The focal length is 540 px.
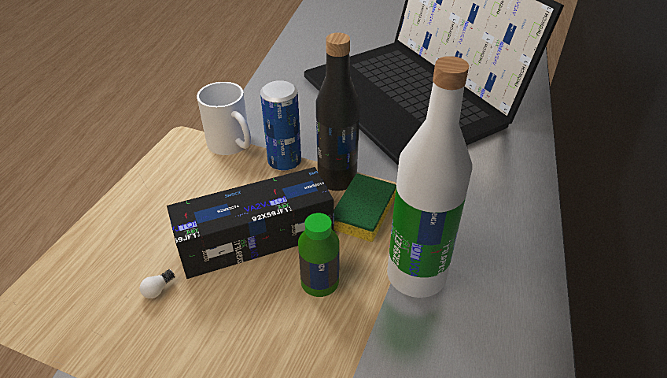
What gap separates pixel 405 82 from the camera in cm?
99.3

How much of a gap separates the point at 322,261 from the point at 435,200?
153 millimetres

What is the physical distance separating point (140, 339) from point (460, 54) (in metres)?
0.702

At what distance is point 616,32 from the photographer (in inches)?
42.56

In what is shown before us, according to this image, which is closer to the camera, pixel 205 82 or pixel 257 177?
pixel 257 177

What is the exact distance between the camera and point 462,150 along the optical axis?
1.737 feet

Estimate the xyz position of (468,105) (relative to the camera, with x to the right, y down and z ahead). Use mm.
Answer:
(236, -147, 939)

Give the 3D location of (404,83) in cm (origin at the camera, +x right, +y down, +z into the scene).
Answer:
(13.2, -19.6, 99.1)

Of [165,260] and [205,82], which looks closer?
[165,260]

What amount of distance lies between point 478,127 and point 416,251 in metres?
0.367

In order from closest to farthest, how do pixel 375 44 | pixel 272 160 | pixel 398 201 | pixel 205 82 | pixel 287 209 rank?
pixel 398 201
pixel 287 209
pixel 272 160
pixel 375 44
pixel 205 82

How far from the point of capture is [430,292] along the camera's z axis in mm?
656

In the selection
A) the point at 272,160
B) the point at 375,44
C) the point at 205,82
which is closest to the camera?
the point at 272,160

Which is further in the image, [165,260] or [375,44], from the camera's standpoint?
[375,44]

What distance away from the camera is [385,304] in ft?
2.143

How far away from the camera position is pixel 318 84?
0.990 meters

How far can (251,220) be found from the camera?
66.0cm

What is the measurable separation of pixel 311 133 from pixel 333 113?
0.201m

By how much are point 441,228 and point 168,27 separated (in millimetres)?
2244

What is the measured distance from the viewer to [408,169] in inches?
21.39

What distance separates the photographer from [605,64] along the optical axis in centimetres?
112.0

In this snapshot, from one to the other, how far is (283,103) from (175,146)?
0.781 ft

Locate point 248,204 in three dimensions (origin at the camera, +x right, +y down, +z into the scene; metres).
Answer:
(-0.108, 0.019, 0.680)
